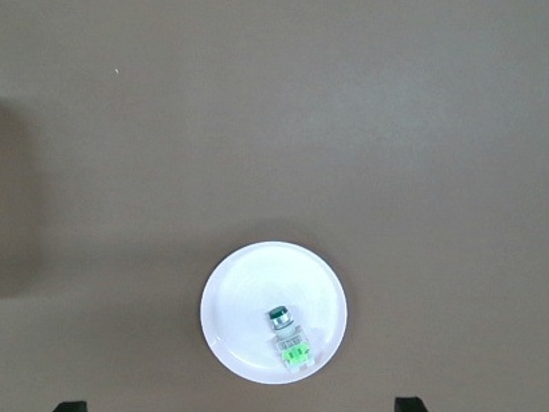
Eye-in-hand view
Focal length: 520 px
Prompt: If I'm looking through this camera, how far away is the surface at (188, 148) in centimeters?
Response: 65.5 cm

Prompt: Can you tell how far the surface at (461, 380) is from the camera in centimeters?
Response: 66.9 cm

Prompt: How far does the surface at (15, 295) lie from the point of view of this shot in centimeters?
Response: 67.8 cm

Prompt: Can you tell how far the surface at (282, 348) is from the camera in centimeters?
Response: 65.8 cm

